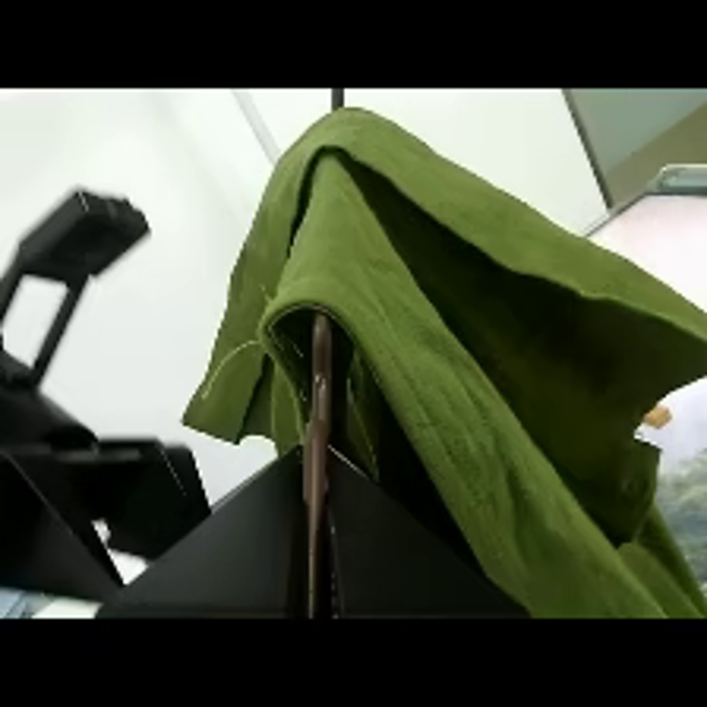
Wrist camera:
Input: What's the camera's distance to pixel (459, 591)?
Output: The depth is 9.6 centimeters.
Input: Pixel (279, 487) vs pixel (200, 572): is the first one nearer the camera?
Output: no
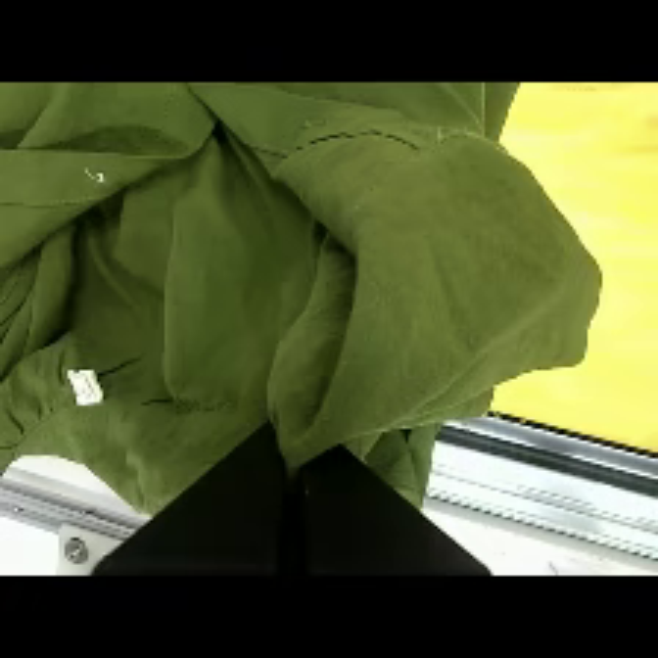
Input: What's the camera's distance to pixel (653, 289)?
Output: The depth is 36.9 centimeters.
Input: Pixel (77, 521) vs pixel (641, 327): is the first one nearer the camera?
Output: no
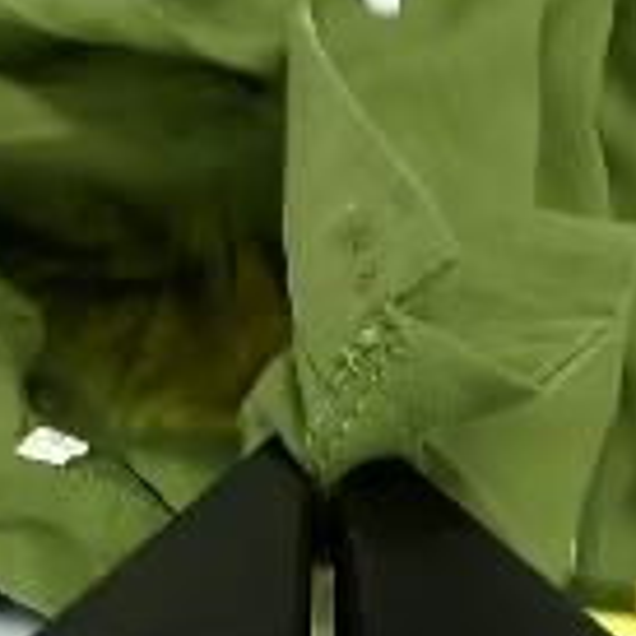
Input: What's the camera's distance to pixel (290, 587)?
Output: The depth is 11.4 centimeters.
